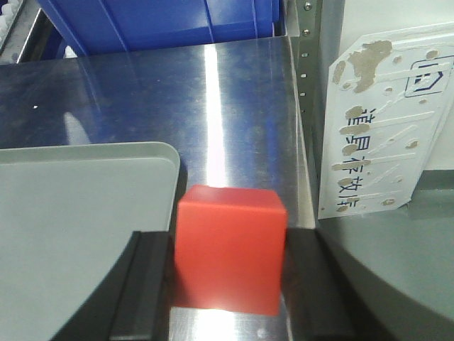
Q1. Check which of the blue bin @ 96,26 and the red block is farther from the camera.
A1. blue bin

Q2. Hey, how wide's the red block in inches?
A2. 1.2

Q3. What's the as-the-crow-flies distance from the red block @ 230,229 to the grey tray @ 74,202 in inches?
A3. 11.9

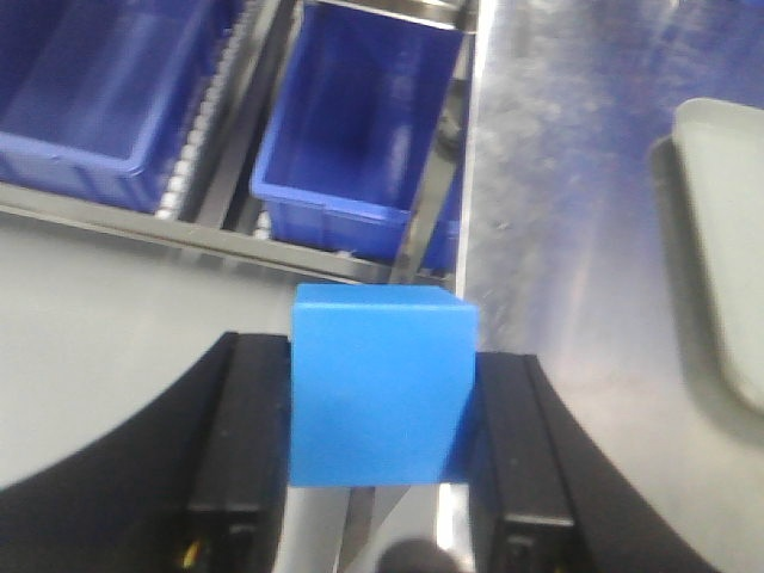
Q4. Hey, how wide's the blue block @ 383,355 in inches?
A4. 1.3

